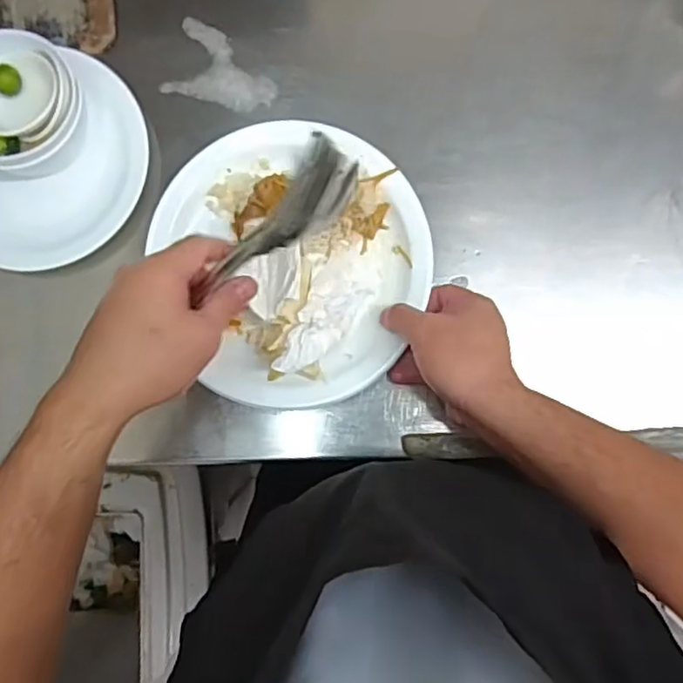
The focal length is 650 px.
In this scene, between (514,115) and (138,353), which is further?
(514,115)

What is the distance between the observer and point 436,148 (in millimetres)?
558

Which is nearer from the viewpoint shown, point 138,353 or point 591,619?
point 591,619

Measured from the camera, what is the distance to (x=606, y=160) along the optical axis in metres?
0.547

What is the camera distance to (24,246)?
542 millimetres

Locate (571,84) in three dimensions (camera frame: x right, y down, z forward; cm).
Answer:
(19.8, -22.0, 55.5)

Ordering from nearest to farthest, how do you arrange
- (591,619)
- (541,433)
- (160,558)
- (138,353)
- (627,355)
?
(591,619), (138,353), (541,433), (627,355), (160,558)

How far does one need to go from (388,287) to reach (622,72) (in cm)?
27.7

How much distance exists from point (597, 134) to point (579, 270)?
0.117 meters

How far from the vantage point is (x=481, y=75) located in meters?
0.557

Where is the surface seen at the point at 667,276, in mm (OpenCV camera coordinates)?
(273, -54, 541)

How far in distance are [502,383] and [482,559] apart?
0.595 feet

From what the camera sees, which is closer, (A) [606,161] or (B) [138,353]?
(B) [138,353]

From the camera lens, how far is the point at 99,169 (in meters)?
0.549

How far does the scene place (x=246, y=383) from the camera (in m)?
0.521

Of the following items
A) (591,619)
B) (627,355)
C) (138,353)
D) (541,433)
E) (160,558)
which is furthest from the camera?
(160,558)

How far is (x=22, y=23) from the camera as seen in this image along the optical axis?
1.860 ft

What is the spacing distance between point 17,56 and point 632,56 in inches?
20.15

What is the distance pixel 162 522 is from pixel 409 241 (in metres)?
0.434

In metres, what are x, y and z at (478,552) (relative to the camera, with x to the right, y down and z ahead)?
(0.058, 0.089, 0.271)

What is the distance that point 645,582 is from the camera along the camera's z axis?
14.60 inches

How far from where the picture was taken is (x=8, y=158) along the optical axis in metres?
0.506

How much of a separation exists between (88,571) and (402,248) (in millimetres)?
918
